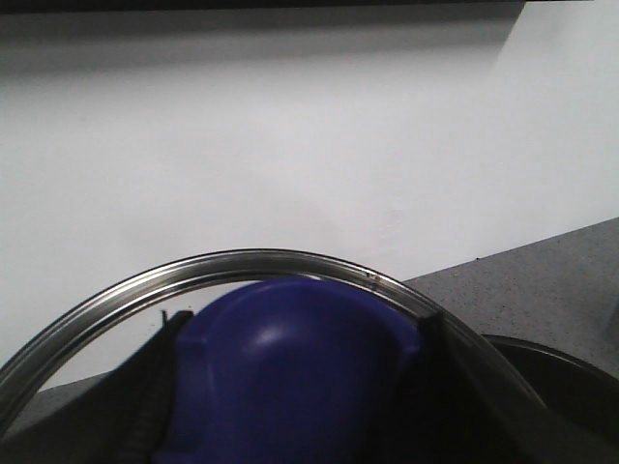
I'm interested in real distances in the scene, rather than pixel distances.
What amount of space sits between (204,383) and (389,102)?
1.152 ft

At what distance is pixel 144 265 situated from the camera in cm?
38.2

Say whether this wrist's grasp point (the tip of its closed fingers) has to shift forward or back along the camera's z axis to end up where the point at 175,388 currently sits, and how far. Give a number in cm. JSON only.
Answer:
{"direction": "back", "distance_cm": 1.9}

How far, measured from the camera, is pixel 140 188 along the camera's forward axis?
1.143 feet

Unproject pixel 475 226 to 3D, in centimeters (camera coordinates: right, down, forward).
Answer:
(18.8, 1.6, 54.5)

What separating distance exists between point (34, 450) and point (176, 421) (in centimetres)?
3.0

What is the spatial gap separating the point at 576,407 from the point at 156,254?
1.139 feet

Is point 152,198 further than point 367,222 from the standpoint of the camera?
No

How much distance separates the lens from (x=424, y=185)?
476mm

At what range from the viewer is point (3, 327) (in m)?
0.351

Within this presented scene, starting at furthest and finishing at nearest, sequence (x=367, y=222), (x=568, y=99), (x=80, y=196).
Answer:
(x=568, y=99), (x=367, y=222), (x=80, y=196)

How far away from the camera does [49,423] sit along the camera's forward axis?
0.242 ft

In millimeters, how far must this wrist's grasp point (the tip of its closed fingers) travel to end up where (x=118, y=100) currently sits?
256

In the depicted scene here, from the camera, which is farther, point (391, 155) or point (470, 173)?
point (470, 173)

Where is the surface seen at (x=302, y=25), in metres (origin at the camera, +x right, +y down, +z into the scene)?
(-0.006, -0.135, 0.346)

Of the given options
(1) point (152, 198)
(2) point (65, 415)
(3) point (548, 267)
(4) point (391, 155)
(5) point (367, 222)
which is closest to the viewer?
(2) point (65, 415)

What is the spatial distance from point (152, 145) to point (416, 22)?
23.0cm

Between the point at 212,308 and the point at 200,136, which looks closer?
the point at 212,308

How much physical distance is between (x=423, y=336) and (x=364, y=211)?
1.150ft

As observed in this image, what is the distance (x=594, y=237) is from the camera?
0.627m

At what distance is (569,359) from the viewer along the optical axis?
350 millimetres

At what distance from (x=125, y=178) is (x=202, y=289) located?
0.622 feet

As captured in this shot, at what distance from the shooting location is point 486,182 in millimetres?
514

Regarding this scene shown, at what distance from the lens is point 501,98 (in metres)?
0.468

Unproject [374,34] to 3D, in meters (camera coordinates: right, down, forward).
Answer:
(0.051, -0.140, 0.377)

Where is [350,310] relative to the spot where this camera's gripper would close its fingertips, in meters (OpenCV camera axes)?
(0.010, -0.009, 0.002)

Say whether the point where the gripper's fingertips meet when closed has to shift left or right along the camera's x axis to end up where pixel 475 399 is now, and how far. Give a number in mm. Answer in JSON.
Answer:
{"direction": "right", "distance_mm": 32}
